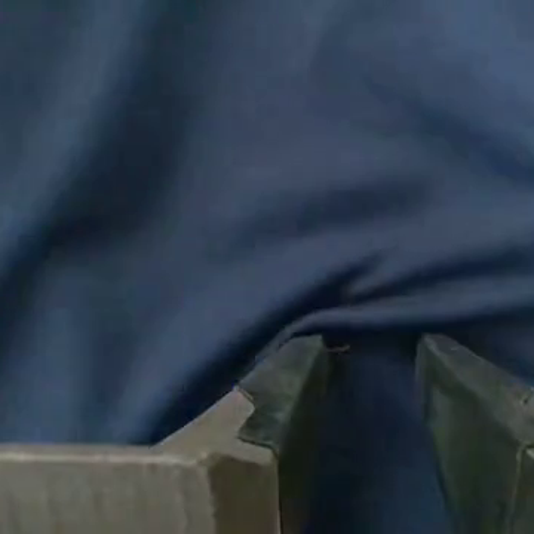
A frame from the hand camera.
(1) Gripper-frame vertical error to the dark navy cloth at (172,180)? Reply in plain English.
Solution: Go 0.038 m up.
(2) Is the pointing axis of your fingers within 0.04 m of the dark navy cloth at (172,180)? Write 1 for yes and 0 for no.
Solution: 0
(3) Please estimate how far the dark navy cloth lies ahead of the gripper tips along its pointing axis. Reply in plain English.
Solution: 0.009 m from the fingertips.
